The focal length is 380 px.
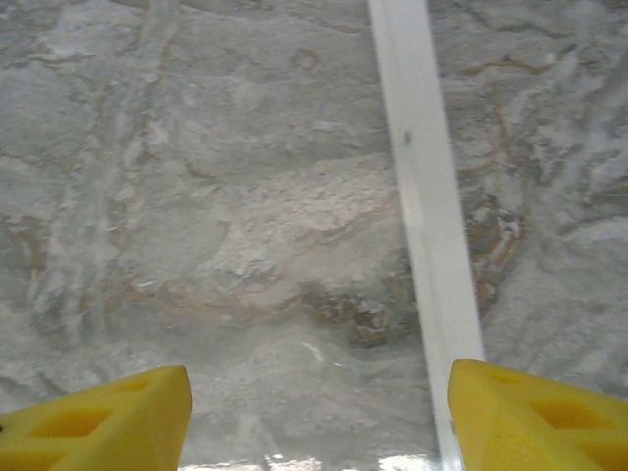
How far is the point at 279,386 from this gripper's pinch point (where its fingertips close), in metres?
0.114

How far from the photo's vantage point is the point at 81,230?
206 millimetres

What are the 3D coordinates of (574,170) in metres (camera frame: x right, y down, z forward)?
(0.130, -0.033, 0.190)

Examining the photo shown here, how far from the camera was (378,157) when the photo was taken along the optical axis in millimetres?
196

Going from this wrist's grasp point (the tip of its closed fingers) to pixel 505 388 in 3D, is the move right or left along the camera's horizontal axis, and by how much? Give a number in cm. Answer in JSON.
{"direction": "right", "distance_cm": 3.6}

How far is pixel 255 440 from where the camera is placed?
0.650 feet

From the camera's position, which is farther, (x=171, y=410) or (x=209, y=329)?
(x=209, y=329)

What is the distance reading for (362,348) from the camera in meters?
0.195

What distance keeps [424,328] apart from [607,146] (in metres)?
0.129

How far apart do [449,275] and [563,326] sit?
61 millimetres

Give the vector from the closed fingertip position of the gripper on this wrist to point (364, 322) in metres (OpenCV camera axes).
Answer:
(0.024, 0.009, 0.102)

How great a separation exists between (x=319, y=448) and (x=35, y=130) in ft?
0.752

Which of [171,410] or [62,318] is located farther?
[62,318]

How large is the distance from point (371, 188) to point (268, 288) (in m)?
0.074

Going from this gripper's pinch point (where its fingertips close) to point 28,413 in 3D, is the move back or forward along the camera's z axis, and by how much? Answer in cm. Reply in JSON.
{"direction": "back", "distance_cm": 2.5}

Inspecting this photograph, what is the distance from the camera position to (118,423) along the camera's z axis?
6.4 centimetres

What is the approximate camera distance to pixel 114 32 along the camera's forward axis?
0.206m

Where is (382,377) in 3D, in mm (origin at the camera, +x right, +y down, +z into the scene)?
(34, 72, 194)

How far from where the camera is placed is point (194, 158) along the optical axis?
0.203 meters

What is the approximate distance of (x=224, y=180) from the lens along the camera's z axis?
20.1 centimetres

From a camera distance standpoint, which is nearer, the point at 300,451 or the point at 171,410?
the point at 171,410

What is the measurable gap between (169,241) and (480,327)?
0.166 metres

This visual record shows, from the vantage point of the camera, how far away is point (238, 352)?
0.199 metres

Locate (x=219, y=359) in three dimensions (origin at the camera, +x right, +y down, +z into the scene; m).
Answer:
(-0.050, 0.065, 0.200)

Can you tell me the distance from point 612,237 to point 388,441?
0.497 ft
